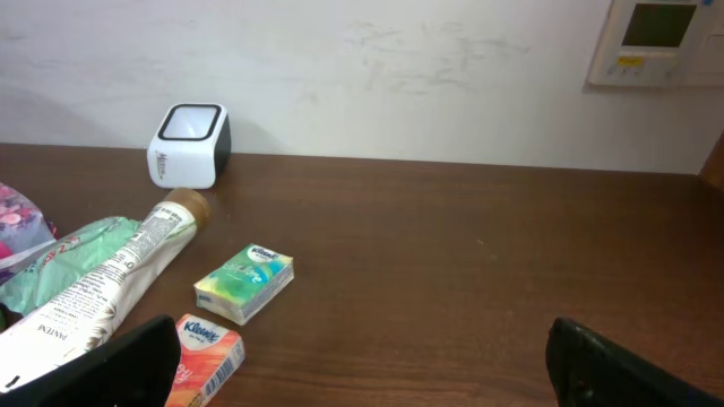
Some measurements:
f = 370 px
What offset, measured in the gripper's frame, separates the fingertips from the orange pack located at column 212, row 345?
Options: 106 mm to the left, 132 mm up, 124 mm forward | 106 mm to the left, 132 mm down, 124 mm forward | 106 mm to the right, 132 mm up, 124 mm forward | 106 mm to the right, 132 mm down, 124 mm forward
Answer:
106 mm to the left, 132 mm down, 124 mm forward
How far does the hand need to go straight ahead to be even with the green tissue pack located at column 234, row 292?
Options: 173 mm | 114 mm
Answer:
173 mm
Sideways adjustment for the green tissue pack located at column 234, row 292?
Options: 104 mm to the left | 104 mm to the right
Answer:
104 mm to the left
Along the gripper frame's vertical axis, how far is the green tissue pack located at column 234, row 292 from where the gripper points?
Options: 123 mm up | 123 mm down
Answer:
123 mm down
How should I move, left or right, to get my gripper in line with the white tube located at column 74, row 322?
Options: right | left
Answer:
left
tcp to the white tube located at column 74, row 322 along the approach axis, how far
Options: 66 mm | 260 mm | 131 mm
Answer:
131 mm
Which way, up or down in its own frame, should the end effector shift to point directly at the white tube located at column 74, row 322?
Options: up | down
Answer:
down
